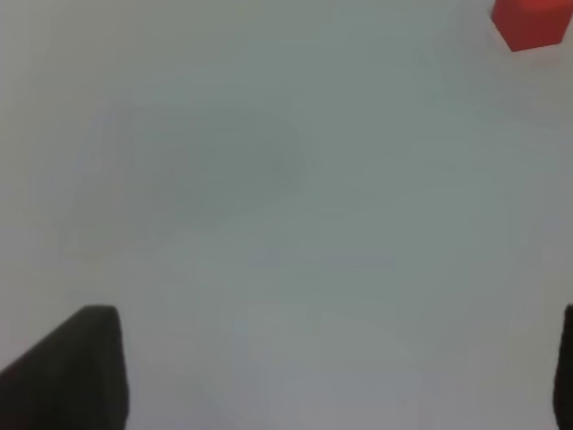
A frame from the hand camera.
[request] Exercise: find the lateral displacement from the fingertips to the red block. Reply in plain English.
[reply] 13.8 centimetres right, approximately.
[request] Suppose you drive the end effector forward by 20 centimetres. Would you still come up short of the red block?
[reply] Yes
